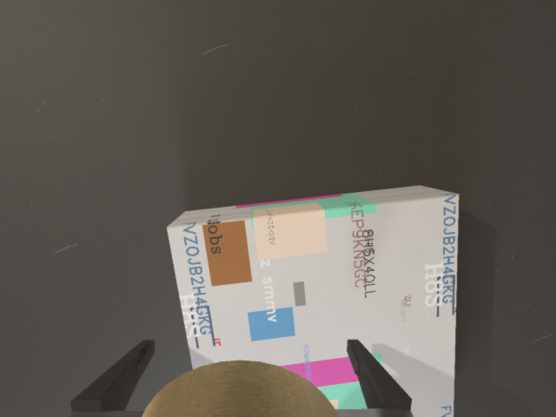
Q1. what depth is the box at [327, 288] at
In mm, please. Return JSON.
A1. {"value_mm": 171}

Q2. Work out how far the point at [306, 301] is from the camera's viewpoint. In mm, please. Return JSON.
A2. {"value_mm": 172}

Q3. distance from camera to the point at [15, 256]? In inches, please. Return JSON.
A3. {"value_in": 7.8}

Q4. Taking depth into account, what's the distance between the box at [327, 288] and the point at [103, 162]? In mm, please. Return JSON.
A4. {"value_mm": 162}

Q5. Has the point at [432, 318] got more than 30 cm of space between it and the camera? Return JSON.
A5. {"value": false}

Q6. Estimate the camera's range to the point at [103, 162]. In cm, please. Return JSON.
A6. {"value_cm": 19.0}

